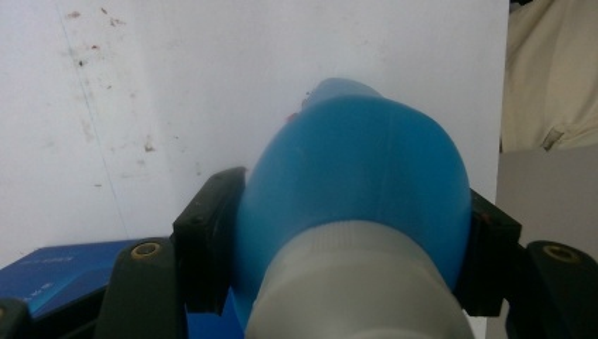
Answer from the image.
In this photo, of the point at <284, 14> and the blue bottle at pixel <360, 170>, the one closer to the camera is the blue bottle at pixel <360, 170>.
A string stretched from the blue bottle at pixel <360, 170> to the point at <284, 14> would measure 6.4 inches.
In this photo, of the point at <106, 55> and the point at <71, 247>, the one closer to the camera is the point at <106, 55>.
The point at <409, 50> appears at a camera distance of 7.6 inches.
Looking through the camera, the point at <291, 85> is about 8.1 inches away.
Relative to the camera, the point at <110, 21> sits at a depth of 8.0 inches.
